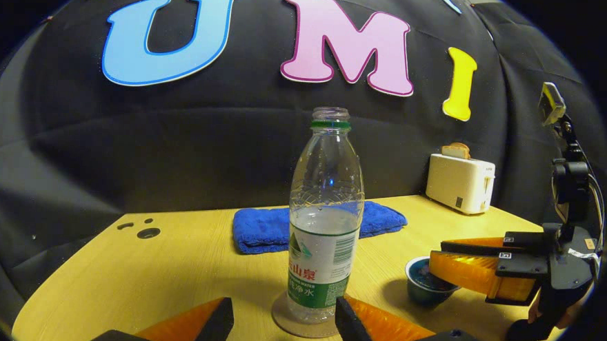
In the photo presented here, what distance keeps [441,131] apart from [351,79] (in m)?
0.369

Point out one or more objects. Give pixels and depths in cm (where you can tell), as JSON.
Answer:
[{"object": "table", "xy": [127, 271], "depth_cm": 23.4}, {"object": "coaster", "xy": [285, 323], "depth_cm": 18.2}, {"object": "water bottle", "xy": [323, 223]}]

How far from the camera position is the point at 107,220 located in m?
0.414

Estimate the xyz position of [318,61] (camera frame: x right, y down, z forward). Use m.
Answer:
(0.037, -0.269, 0.430)

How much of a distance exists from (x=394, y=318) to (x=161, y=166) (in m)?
0.507

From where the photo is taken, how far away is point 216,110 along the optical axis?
0.415m

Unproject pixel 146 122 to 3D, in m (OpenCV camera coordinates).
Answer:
(-0.322, -0.129, 0.376)

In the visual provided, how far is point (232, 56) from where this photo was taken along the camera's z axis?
0.382 m

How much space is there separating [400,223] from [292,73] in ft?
1.357

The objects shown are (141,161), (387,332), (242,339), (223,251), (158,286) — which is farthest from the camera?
(141,161)

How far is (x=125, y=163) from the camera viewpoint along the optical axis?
1.284 feet

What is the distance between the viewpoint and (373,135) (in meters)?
0.545

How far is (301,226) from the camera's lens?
0.167 meters

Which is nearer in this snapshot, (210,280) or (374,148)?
(210,280)

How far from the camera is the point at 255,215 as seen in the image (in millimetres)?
443

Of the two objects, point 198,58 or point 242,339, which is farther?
point 198,58

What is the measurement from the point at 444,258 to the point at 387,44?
55.3 cm

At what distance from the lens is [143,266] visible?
258 mm
